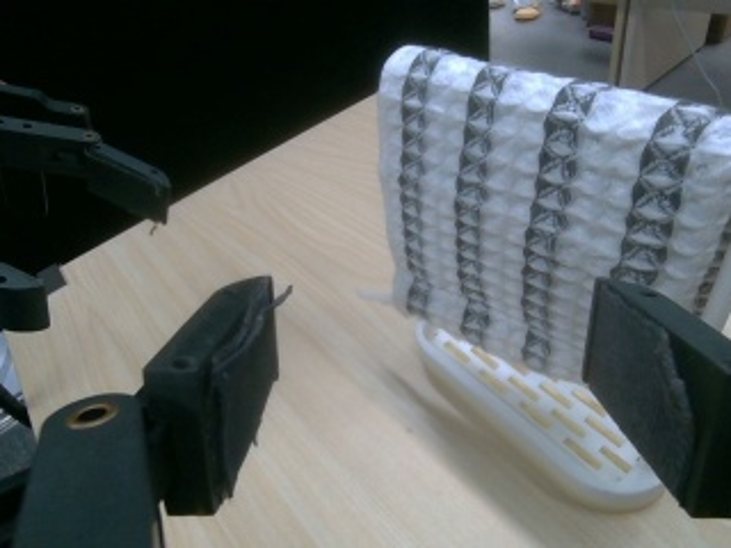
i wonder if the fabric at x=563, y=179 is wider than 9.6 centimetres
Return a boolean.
true
